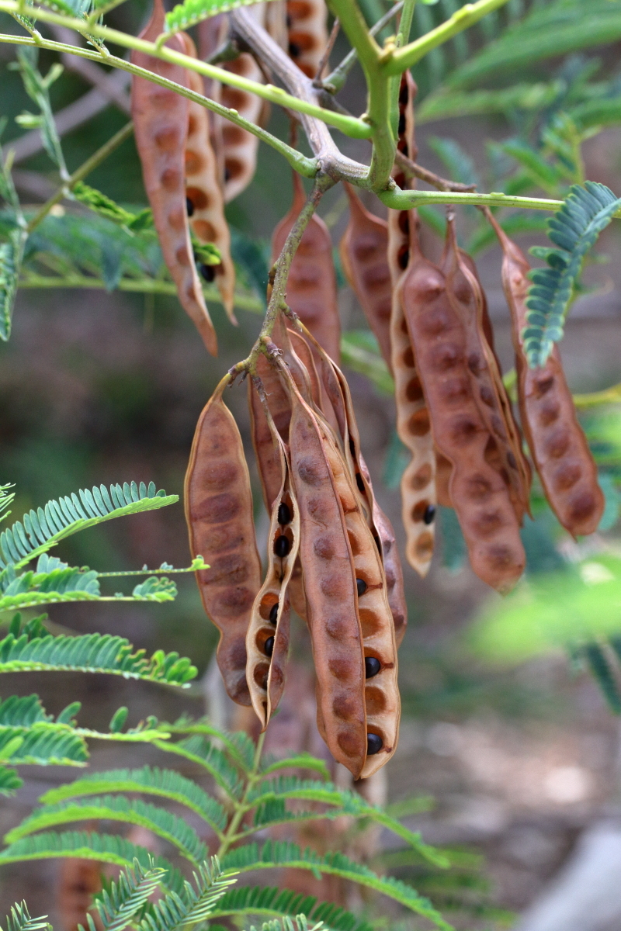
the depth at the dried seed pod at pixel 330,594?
That's 27.4 centimeters.
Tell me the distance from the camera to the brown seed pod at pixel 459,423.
31.3 centimeters.
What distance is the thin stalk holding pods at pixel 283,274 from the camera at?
The camera is 27.8 centimeters from the thin stalk holding pods at pixel 283,274.
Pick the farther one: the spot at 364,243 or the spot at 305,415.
Probably the spot at 364,243.
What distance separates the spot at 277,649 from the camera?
27.6 centimeters from the camera.
